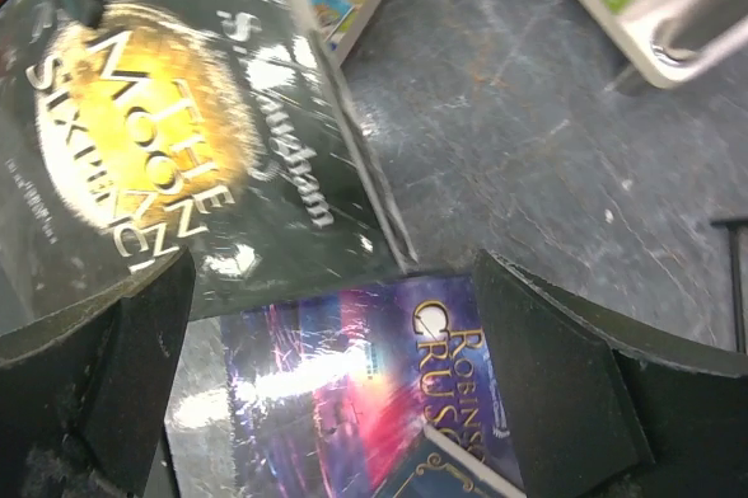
**Question:** Tell me the along-axis distance from the gripper's tips to the chrome shelf leg at (699, 29).
**Answer:** 5.9 inches.

**Question:** Is the black-and-gold book at (153, 142) beyond where the jaws end up after a 4 inches advance along their pointing direction? Return a boolean.
**Answer:** False

**Question:** How far should the hand move laterally to line up with the galaxy book at (355, 398)?
**Answer:** Right: 0.5 inches.

**Question:** teleop check: sideways distance from claw to the chrome shelf leg at (699, 29)?
**Answer:** Right: 7.5 inches.

**Question:** Along the gripper's pointing direction, how far is the fingertip plane from the galaxy book at (355, 398)?
**Answer:** 1.2 inches.

**Question:** In this wrist-cam shot, is the black-and-gold book at (153, 142) on the left or the right side of the fingers?
**Answer:** Left.

